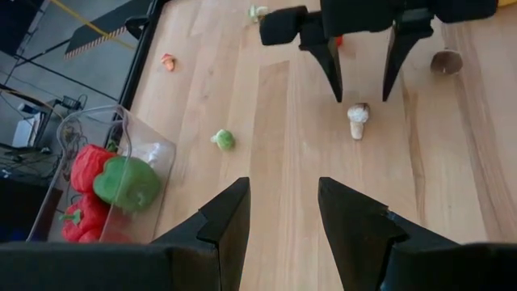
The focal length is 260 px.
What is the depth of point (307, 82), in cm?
35.8
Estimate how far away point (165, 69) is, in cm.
53.6
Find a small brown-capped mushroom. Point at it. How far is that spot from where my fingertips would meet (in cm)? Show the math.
Where the fingertips would meet: pixel (284, 193), depth ≈ 11.0 cm
Small brown-capped mushroom: pixel (447, 61), depth ≈ 26.3 cm
Ahead = object depth − fingertip depth = 26.3 − 11.0 = 15.3 cm
Right of the fingertips ≈ 18.1 cm
Down from the fingertips ≈ -10.7 cm
Straight-line distance = √(ahead² + right² + down²) = √(15.3² + 18.1² + (-10.7)²) = 26.0 cm
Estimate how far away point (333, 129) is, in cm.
31.4
